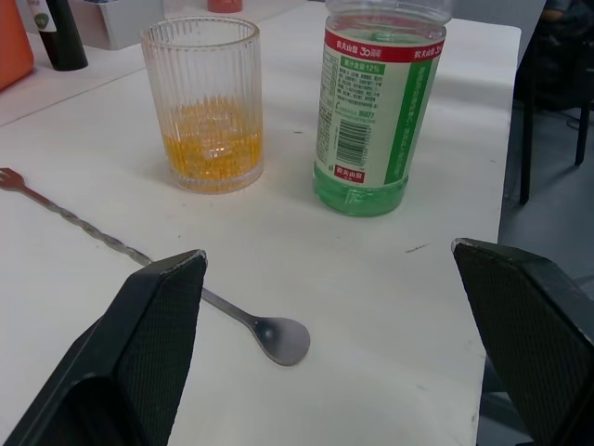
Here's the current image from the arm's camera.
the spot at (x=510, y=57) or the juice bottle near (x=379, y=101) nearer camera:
The juice bottle near (x=379, y=101).
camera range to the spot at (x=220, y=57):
194 millimeters.
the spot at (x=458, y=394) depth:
145 millimeters.
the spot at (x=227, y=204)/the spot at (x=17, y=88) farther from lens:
The spot at (x=17, y=88).
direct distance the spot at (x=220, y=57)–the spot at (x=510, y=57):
461 millimeters.
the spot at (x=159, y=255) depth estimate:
203 millimeters.
